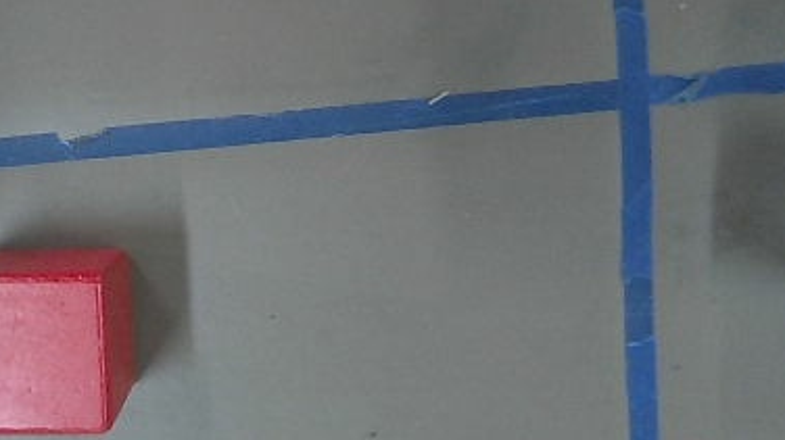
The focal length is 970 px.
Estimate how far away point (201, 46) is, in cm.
31.7
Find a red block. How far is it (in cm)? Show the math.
Pixel: (36, 324)
Edges: (37, 250), (40, 431)
Size in the image = sqrt((40 - 37)^2 + (431 - 250)^2) = 181 px
Actual size ≈ 5.8 cm
Distance from the camera = focal length * actual size / size in the image = 970 * 5.8 / 181 = 31.1 cm
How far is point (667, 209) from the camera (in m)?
0.32
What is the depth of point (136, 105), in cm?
32.1
